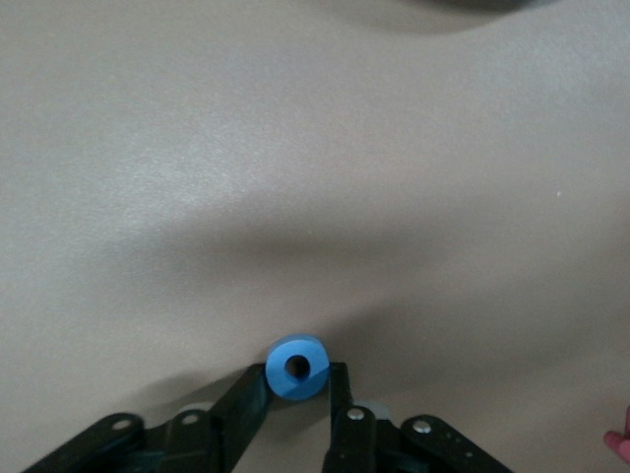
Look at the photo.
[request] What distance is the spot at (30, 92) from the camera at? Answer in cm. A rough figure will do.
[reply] roughly 14 cm
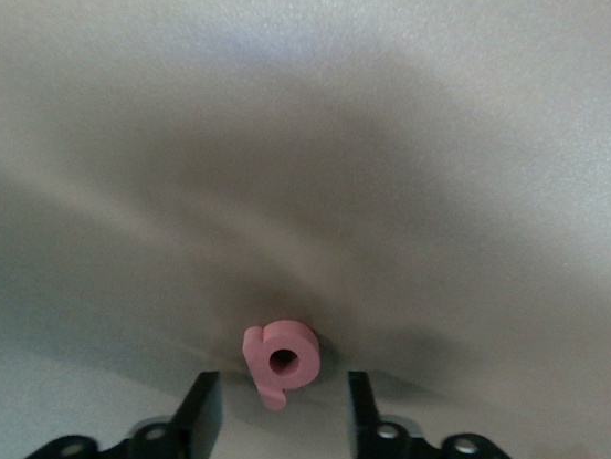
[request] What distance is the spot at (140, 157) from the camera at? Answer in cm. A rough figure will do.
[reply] roughly 13 cm
